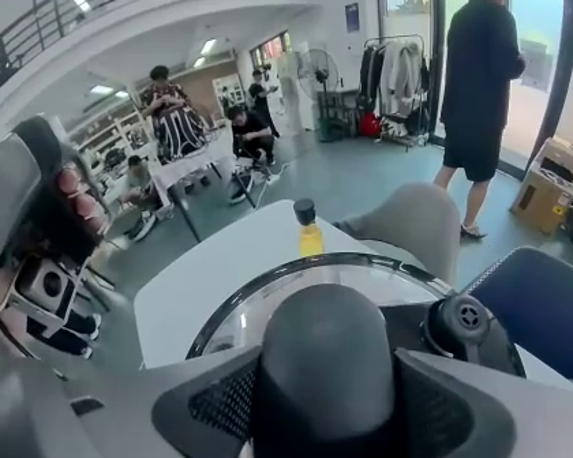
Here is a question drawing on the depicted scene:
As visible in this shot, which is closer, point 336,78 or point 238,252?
point 238,252

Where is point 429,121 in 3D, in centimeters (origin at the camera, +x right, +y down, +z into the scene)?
(250.6, -206.7, 304.0)

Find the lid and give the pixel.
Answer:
(223, 312)

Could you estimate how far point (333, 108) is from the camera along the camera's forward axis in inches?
177.47

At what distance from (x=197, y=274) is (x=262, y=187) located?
2.605 meters

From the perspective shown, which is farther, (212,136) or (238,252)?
(212,136)

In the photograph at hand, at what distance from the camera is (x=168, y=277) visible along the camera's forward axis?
753 mm

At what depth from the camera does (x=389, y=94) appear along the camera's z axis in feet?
9.844

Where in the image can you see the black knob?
(325, 353)

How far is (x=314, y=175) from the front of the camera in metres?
3.203

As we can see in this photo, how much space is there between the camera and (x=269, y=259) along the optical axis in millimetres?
686

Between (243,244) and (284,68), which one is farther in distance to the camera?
(284,68)

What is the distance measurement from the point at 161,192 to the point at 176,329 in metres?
1.923

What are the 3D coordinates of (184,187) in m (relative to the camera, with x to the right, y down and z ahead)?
(-1.902, -0.786, 3.798)

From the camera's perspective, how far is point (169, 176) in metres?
2.044

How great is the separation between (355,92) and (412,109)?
1.537m

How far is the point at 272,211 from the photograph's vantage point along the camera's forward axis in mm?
900

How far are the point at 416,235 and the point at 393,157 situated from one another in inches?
118.83

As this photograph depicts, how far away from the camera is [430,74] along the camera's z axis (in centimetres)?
257.5

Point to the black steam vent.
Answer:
(469, 326)
